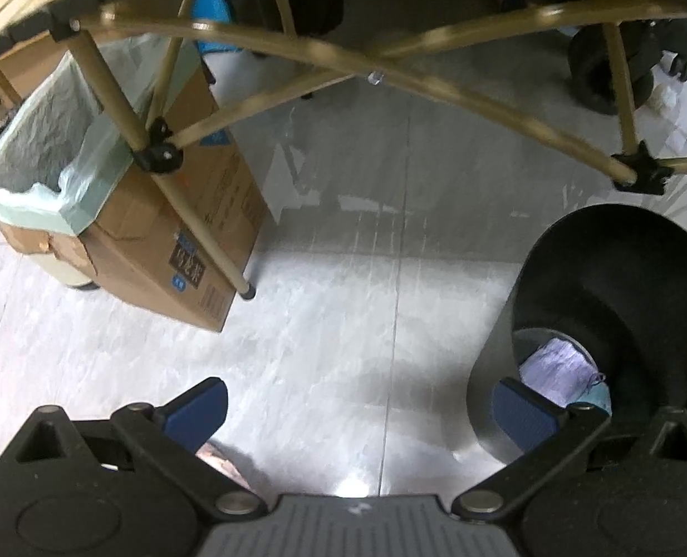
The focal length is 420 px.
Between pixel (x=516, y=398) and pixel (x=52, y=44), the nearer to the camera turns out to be pixel (x=516, y=398).
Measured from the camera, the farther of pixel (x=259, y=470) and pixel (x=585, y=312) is pixel (x=259, y=470).
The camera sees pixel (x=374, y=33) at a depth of 33.3 inches.
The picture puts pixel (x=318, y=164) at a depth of 27.1 inches.
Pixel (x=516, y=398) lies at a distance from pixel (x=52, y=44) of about 37.3 inches.
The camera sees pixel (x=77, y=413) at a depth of 21.9 inches.
